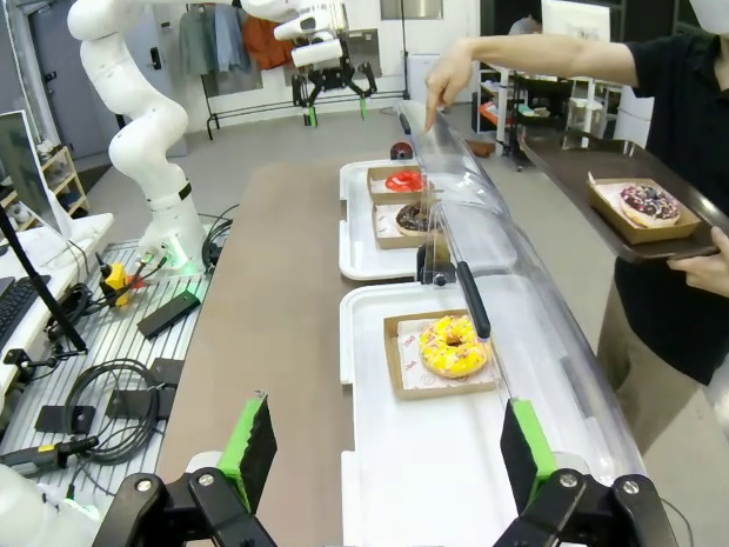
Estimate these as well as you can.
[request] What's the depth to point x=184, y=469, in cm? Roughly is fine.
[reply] It's 45 cm away.
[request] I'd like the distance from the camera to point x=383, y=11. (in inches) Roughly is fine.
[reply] I'd say 148 in.
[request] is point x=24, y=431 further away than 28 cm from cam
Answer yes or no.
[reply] Yes.
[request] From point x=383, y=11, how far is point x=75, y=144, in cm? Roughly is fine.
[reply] ~382 cm
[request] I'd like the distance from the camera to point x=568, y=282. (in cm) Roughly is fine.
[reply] Estimated at 194 cm.
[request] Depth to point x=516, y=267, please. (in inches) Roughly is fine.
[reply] About 17 in from the camera.
